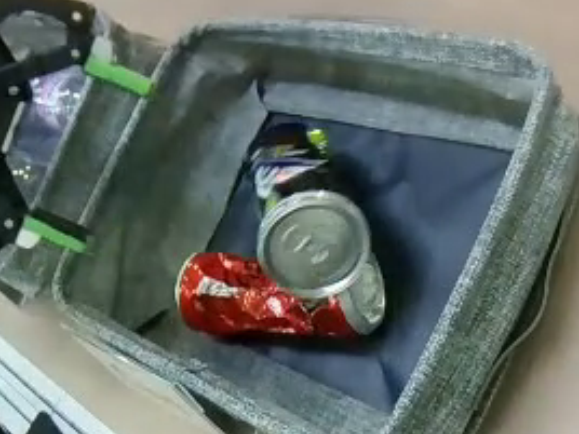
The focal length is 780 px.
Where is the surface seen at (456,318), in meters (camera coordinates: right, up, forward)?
(0.074, -0.043, 0.337)

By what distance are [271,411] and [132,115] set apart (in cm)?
27.9

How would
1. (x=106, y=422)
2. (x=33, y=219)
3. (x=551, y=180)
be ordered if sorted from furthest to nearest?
1. (x=106, y=422)
2. (x=33, y=219)
3. (x=551, y=180)

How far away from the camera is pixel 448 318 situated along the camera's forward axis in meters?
0.339

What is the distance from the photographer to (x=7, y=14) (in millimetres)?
395

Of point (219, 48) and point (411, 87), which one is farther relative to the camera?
point (219, 48)

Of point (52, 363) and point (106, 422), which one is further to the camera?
point (52, 363)

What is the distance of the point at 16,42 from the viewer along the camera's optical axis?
0.400 meters

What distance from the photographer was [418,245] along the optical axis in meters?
0.446

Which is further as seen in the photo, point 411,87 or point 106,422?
point 106,422

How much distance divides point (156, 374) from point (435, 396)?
0.171 m

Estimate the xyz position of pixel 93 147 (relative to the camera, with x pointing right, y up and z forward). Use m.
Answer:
(-0.145, 0.053, 0.576)

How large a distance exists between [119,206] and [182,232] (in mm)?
51

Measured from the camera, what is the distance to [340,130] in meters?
0.517

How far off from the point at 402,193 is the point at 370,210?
0.023 metres

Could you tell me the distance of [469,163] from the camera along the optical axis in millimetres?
447

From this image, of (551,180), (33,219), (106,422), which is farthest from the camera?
(106,422)

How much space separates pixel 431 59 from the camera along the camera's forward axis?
1.355 ft

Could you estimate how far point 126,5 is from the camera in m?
0.770

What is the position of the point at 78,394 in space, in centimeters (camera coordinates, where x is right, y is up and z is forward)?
(-16.0, -13.4, 57.3)

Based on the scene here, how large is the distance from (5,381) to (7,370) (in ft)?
0.045

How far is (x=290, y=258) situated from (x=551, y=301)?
0.138 meters

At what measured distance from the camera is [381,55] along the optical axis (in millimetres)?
439
